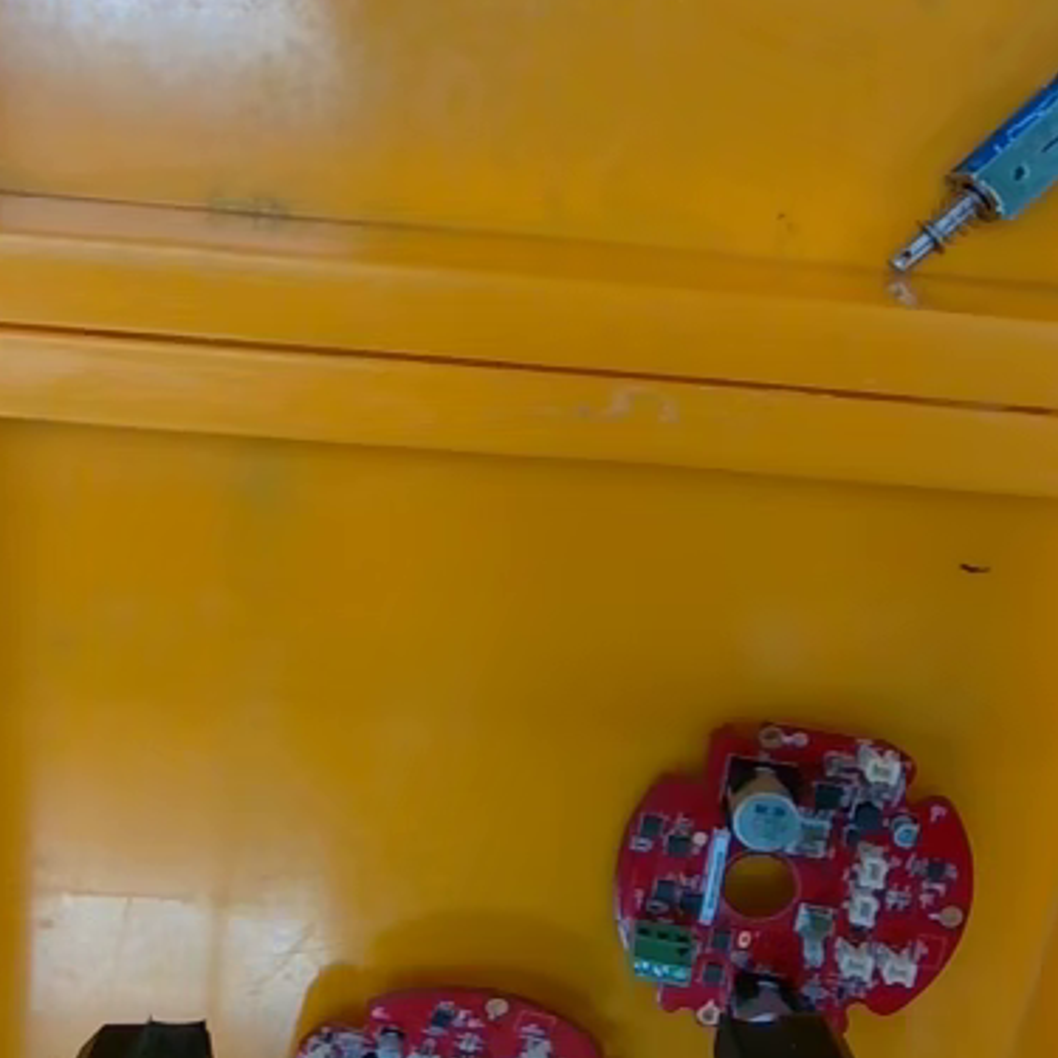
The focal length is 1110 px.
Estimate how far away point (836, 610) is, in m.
0.277
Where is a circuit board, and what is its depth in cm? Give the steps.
Location: (830, 876)
Endpoints: (620, 868), (972, 883)
Span in pixels = √((972 - 620)² + (883 - 868)²) = 352 px
True span ≈ 9.0 cm
Depth = focal length · true span / span in pixels = 1110 · 9.0 / 352 = 28.4 cm
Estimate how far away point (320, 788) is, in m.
0.285
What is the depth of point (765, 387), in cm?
19.6
